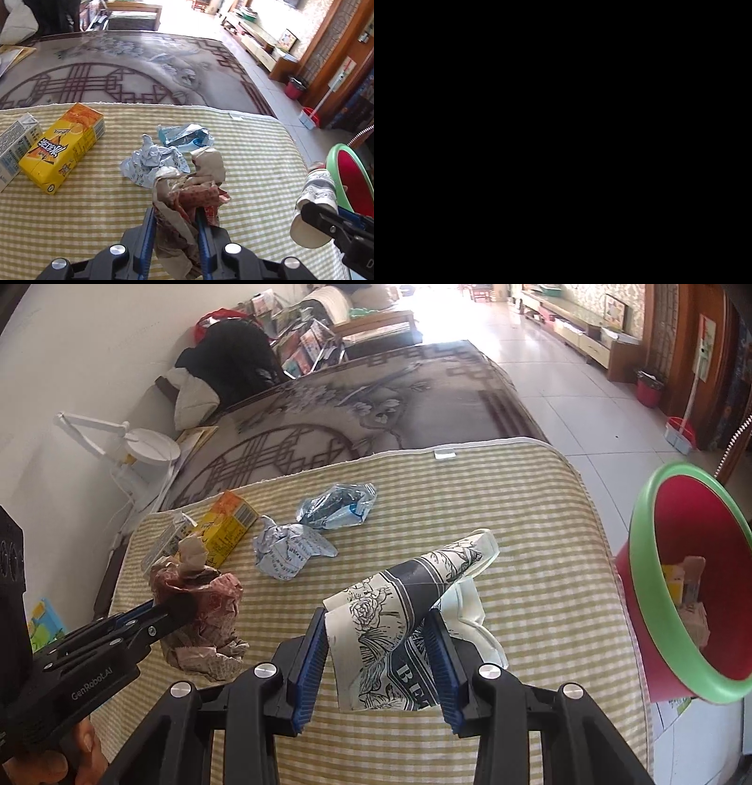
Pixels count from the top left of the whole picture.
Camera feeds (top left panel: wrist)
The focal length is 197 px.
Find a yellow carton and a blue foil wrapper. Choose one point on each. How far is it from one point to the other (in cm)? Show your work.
Yellow carton: pixel (67, 148), depth: about 21.9 cm
Blue foil wrapper: pixel (185, 137), depth: about 27.8 cm
Offset in the image plane: about 15.0 cm
Depth offset = 27.8 - 21.9 = 5.9 cm
Distance = sqrt(offset in the image plane^2 + depth offset^2) = sqrt(15.0^2 + 5.9^2) = 16.1 cm
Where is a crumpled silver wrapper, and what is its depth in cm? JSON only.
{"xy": [150, 160], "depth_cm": 23.0}
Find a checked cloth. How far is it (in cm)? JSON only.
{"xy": [51, 250], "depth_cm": 18.2}
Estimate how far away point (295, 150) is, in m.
0.369
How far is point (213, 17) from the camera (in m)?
3.516
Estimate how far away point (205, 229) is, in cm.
9.3
